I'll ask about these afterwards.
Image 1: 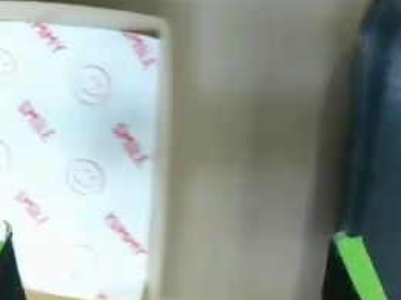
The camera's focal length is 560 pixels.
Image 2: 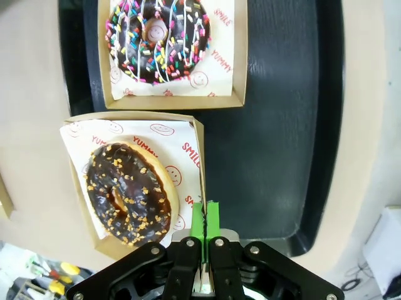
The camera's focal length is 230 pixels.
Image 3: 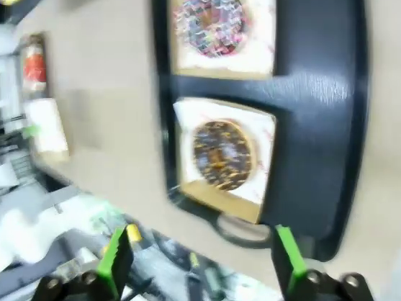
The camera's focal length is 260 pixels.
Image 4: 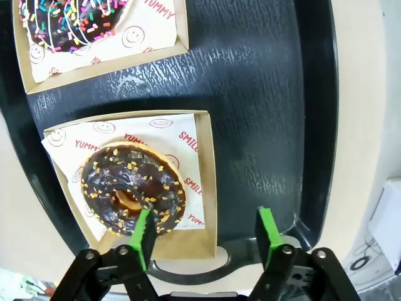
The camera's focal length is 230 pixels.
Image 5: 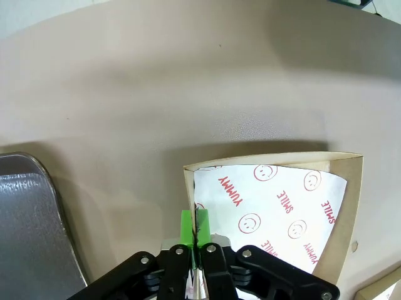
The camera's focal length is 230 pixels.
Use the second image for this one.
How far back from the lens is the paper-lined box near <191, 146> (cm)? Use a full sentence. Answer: The paper-lined box near <191, 146> is at a depth of 14.7 cm.
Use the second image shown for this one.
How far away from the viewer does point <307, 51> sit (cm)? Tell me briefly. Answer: The depth at point <307, 51> is 19.5 cm.
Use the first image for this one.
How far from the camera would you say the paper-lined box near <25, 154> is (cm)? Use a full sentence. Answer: The depth at the paper-lined box near <25, 154> is 25.2 cm.
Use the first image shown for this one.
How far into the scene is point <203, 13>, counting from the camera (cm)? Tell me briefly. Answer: Along the camera's viewing axis, point <203, 13> is 22.6 cm out.
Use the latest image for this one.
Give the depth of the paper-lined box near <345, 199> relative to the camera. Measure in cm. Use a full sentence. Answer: The paper-lined box near <345, 199> lies at roughly 16.0 cm from the camera.
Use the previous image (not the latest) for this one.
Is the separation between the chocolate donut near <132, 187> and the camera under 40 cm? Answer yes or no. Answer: yes
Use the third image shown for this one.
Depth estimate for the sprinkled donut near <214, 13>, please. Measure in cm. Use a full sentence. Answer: As far as I can tell, the sprinkled donut near <214, 13> is 27.0 cm from the camera.
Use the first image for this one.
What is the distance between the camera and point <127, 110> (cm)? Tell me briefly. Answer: Point <127, 110> lies at roughly 24.1 cm from the camera.
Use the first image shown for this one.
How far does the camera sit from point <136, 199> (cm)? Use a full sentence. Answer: From where the picture was taken, point <136, 199> is about 25.4 cm away.
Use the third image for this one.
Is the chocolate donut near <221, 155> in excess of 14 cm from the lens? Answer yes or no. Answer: yes
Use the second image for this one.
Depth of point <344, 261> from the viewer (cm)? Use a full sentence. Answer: The estimated depth of point <344, 261> from the camera is 148.3 cm.
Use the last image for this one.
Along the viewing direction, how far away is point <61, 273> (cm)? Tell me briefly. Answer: The picture puts point <61, 273> at a depth of 16.1 cm.
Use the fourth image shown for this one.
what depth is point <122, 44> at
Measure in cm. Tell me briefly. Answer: The depth at point <122, 44> is 14.2 cm.
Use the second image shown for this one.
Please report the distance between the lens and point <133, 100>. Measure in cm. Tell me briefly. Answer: Measured from the camera, point <133, 100> is 21.0 cm away.
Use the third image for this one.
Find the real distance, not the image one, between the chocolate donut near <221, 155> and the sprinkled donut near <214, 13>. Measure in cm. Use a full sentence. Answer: As the crow flies, the chocolate donut near <221, 155> to the sprinkled donut near <214, 13> is 17.6 cm.
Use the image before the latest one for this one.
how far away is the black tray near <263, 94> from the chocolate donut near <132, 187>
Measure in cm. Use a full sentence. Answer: In the real scene, the chocolate donut near <132, 187> and the black tray near <263, 94> are separated by 12.0 cm, point to point.
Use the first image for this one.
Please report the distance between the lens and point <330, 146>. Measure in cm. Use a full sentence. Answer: Relative to the camera, point <330, 146> sits at a depth of 24.0 cm.
